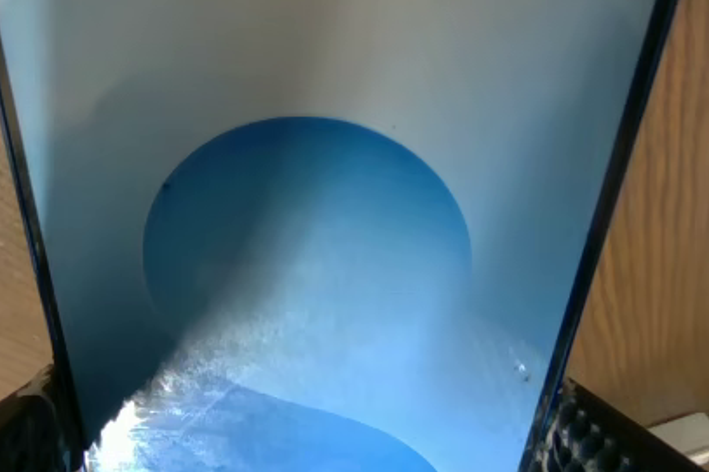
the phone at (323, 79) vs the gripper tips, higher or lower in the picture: higher
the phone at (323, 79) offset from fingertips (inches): right by 0.1; up by 2.2; back by 0.1
